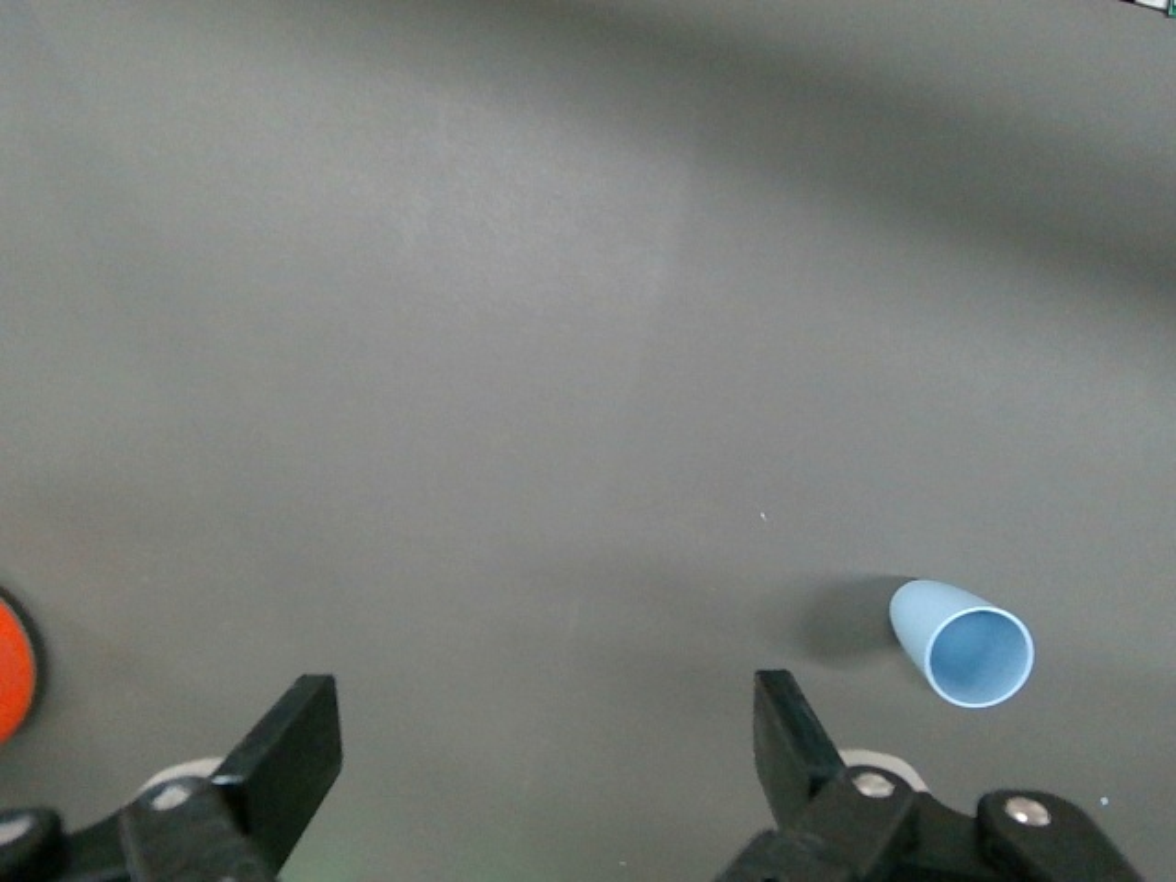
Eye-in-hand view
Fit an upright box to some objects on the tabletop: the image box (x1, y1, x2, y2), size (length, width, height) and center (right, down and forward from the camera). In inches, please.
light blue cup: [889, 579, 1035, 707], [3.2, 3.2, 3.8], [11.6, 6.0, 22.4] in

